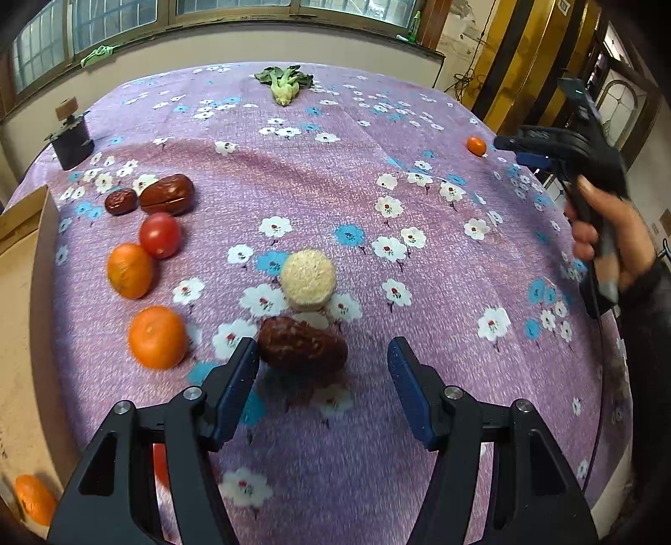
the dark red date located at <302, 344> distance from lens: 11.5 cm.
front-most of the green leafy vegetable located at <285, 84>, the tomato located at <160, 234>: The tomato.
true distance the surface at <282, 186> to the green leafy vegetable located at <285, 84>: 22.7 cm.
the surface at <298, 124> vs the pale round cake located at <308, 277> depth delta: 13.1 cm.
